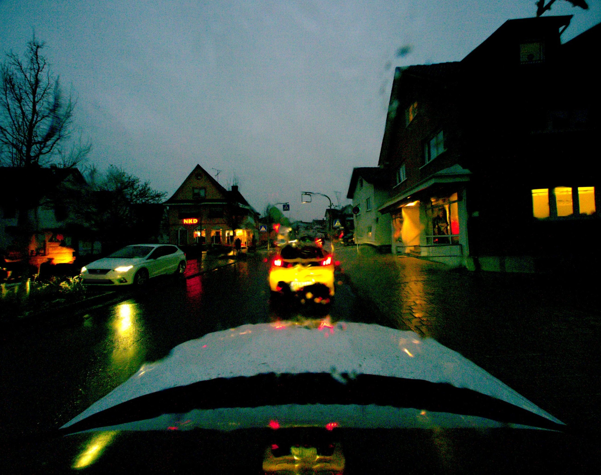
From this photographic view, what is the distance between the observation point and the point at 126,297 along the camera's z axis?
6.64 m

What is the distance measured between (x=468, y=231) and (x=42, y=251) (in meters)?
18.6

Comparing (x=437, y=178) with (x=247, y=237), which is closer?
(x=437, y=178)

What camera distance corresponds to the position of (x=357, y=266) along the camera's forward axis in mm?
10688

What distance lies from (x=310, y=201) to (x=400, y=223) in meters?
9.40

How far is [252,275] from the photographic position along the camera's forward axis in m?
9.34

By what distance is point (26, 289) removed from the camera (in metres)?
5.25

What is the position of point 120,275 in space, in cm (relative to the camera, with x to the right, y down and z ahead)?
(-595, 126, 728)

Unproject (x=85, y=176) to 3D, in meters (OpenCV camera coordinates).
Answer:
(-5.96, -1.60, 6.12)

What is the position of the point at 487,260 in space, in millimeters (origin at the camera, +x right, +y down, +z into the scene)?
(6737, 870, 8293)

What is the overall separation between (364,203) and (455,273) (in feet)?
57.3

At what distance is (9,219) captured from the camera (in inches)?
930

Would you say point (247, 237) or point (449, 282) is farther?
point (247, 237)

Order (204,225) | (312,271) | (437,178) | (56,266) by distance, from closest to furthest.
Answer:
(312,271)
(437,178)
(56,266)
(204,225)

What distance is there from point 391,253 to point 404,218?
11.6 ft

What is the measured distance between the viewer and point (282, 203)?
2883cm

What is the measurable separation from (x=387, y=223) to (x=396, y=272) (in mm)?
13755

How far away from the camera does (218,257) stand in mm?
18132

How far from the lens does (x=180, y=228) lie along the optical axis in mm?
33518

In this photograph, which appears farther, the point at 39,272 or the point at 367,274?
the point at 39,272

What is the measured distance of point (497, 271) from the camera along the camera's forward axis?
8.20 metres

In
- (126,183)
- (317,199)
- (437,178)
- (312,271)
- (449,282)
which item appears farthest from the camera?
(317,199)

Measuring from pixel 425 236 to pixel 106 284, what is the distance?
1324cm
